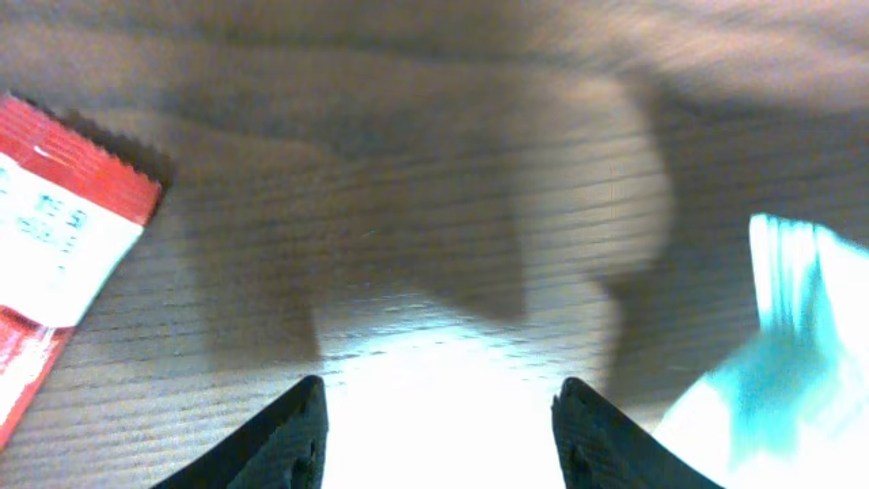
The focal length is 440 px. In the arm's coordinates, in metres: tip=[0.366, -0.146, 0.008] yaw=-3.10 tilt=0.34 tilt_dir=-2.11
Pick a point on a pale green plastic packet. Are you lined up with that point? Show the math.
Pale green plastic packet: pixel (765, 425)
Spot straight below the gripper: (421, 366)
Error right in the image ≈ 0.101 m
Error up in the image ≈ -0.024 m
Image right, in the arm's axes = (cos(yaw), sin(yaw)) = (cos(-3.10), sin(-3.10)) = (-0.999, -0.042)
Image up, in the arm's axes = (-sin(yaw), cos(yaw)) = (0.042, -0.999)
Move = error right × image right + error up × image up = 0.101 × (-0.999, -0.042) + (-0.024) × (0.042, -0.999) = (-0.102, 0.020) m
New position = tip + move = (0.366, -0.146) + (-0.102, 0.020) = (0.264, -0.126) m
Distance to move = √((-0.102)² + 0.020²) = 0.104 m
Lined up (within 0.02 m)? 0.104 ≥ 0.02, so no
